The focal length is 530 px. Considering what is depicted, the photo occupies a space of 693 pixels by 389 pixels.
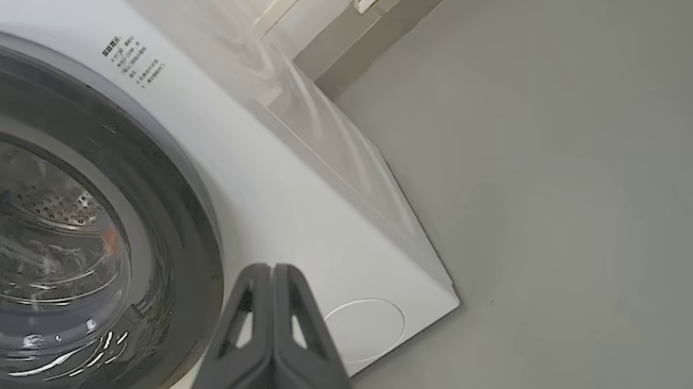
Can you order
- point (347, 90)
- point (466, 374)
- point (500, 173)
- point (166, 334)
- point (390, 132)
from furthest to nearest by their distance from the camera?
point (347, 90) > point (390, 132) > point (500, 173) > point (466, 374) > point (166, 334)

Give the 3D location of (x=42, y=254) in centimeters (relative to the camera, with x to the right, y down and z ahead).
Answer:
(-33.5, 6.8, 53.0)

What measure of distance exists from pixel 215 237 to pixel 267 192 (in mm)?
65

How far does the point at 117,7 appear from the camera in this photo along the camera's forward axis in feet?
1.212

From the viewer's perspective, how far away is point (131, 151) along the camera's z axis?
38.6 centimetres

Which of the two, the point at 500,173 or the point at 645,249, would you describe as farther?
the point at 500,173

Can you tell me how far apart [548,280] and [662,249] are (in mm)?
104

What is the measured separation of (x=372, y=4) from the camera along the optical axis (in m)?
1.127

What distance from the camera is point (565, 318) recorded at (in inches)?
21.23

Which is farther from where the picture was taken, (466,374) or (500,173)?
(500,173)

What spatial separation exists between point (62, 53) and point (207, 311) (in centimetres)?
26.5

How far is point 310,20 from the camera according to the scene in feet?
3.917

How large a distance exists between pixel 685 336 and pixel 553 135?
304 millimetres

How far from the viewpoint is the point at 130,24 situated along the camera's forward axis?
0.378 meters

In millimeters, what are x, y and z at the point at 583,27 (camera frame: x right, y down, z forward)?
(330, -236, 792)

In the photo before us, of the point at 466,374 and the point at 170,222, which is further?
the point at 466,374

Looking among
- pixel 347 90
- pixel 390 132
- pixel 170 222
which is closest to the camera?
pixel 170 222

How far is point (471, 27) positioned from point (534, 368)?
682 millimetres

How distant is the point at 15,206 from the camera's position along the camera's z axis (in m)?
0.491

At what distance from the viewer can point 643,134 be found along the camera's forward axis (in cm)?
61.3

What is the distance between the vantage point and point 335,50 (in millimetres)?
1131

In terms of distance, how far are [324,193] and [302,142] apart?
2.19 inches

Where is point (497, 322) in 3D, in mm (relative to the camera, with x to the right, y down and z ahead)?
(157, 136, 587)
